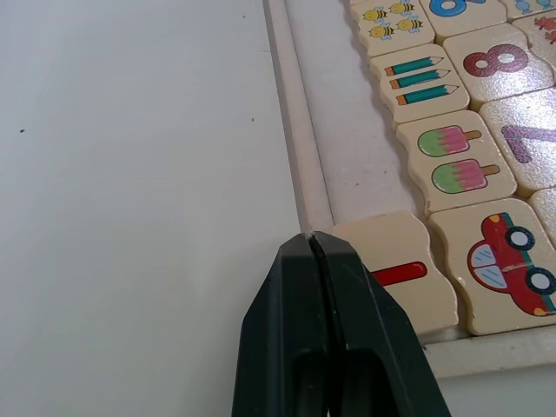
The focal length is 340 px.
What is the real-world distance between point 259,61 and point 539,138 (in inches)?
4.77

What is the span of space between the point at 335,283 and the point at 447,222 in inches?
2.06

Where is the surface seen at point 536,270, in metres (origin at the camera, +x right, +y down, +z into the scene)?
(0.069, 0.017, 0.090)

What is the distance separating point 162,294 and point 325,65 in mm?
119

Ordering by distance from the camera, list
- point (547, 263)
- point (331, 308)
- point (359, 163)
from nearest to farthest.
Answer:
point (331, 308), point (547, 263), point (359, 163)

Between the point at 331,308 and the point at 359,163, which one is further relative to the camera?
the point at 359,163

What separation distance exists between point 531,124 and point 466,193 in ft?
0.112

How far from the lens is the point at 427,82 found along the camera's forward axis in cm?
12.8

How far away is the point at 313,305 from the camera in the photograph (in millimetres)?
65

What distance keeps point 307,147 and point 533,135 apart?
7.5 centimetres

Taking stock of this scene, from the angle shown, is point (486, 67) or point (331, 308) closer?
point (331, 308)

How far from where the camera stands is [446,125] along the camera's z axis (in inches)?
4.63

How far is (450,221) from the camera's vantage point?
10.2cm

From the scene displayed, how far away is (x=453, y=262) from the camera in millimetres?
96

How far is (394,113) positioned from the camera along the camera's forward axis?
0.412ft

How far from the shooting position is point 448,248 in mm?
98

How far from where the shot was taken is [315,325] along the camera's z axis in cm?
6.2

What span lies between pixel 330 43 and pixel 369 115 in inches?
1.98

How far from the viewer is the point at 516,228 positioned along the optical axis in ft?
0.316

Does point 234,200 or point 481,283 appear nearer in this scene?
point 481,283

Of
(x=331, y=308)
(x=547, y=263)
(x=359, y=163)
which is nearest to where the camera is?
(x=331, y=308)

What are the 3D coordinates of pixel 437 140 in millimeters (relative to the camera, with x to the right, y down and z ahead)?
(54, -23, 116)

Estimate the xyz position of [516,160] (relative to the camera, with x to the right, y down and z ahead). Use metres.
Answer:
(0.075, -0.015, 0.106)
